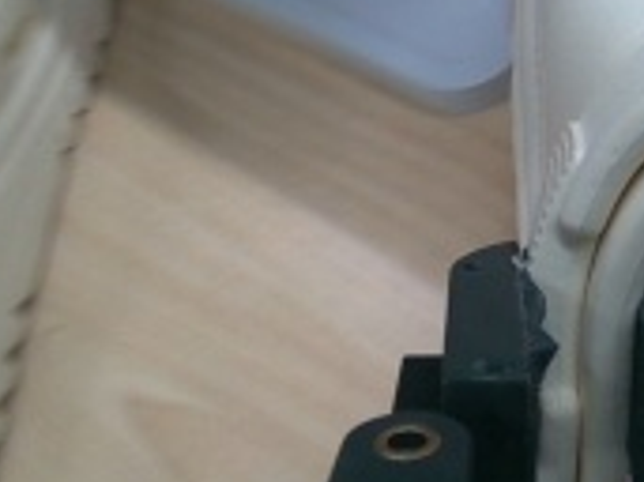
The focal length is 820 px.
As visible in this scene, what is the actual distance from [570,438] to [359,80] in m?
0.205

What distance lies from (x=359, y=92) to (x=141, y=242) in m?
0.086

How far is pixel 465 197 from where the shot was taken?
0.791 feet

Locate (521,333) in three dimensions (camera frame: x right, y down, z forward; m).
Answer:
(0.020, 0.009, 0.082)

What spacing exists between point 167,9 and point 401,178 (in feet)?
0.423

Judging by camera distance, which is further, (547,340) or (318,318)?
(318,318)

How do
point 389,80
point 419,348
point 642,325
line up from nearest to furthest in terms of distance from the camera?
point 642,325 → point 419,348 → point 389,80

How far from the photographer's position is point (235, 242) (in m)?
0.268

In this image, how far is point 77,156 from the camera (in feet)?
1.025

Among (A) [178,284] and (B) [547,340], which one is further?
(A) [178,284]

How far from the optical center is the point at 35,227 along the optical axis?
291 mm

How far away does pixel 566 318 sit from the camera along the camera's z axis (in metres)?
0.087

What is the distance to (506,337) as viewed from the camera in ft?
0.268

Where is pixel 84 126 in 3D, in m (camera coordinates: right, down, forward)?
(-0.082, -0.041, 0.317)

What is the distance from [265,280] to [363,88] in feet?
0.234

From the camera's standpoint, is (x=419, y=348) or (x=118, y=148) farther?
(x=118, y=148)

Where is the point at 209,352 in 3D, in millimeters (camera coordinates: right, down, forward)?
(-32, 33, 254)

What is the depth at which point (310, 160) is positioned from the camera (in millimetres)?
270

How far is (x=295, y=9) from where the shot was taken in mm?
289

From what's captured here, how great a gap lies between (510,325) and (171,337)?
190 mm

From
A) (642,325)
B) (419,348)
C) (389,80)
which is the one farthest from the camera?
(389,80)

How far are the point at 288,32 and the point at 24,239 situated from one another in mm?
110

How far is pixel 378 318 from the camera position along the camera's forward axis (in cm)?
23.6
